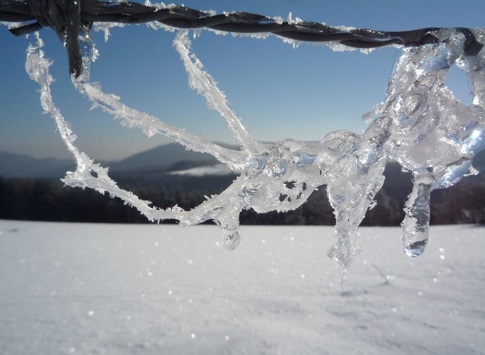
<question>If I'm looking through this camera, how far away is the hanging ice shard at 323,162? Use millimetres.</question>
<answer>about 87 millimeters</answer>
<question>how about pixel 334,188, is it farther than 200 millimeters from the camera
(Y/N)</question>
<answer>N</answer>
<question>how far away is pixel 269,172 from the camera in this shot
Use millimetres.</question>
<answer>about 83 millimeters</answer>
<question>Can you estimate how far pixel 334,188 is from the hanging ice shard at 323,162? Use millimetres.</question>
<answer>about 8 millimeters</answer>
